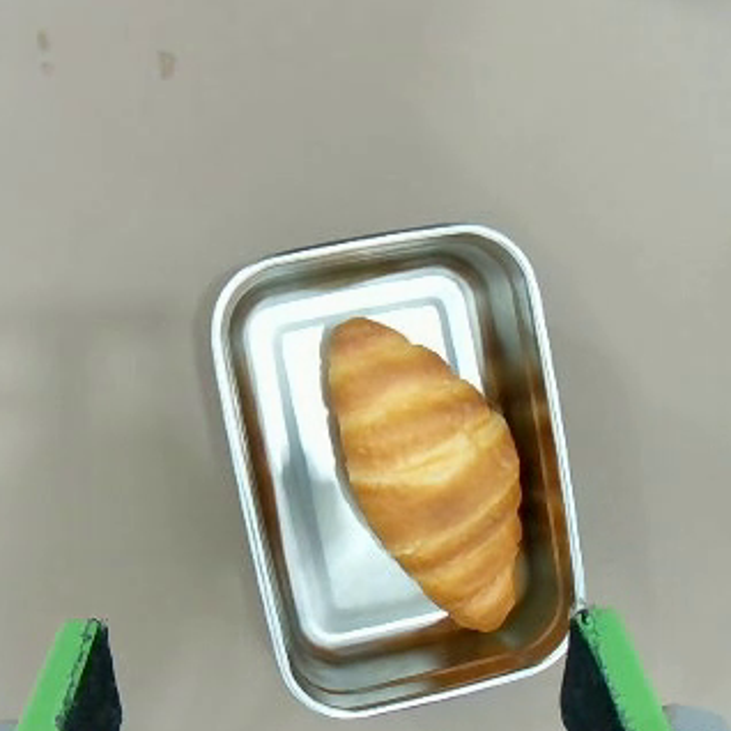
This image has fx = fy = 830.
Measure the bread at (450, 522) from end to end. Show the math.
True size ≈ 13.7 cm
Endpoints: (386, 328), (487, 631)
Size in pixels = sqrt((487 - 386)^2 + (631 - 328)^2) = 319 px
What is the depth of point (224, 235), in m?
0.356
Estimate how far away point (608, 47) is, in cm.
36.4
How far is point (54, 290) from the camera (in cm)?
35.2
